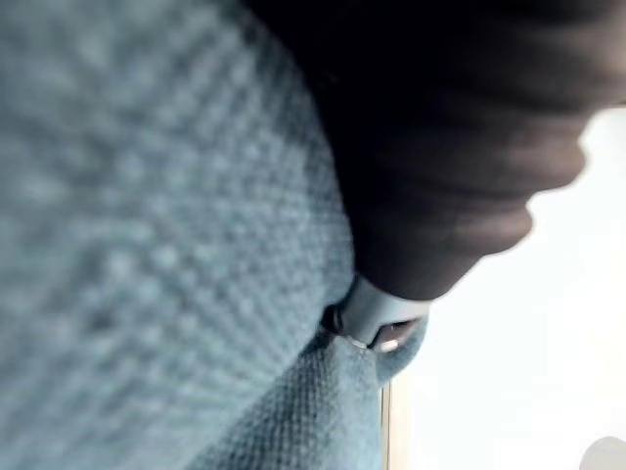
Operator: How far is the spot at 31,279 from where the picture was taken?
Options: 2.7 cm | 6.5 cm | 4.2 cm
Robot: 2.7 cm
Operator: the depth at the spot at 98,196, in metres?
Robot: 0.030 m
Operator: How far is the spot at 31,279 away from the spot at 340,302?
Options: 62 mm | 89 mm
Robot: 62 mm
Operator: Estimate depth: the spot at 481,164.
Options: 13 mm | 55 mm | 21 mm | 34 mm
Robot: 55 mm
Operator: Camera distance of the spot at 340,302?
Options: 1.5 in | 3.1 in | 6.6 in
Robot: 3.1 in
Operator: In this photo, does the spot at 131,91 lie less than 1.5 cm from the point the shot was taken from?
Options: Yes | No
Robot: No
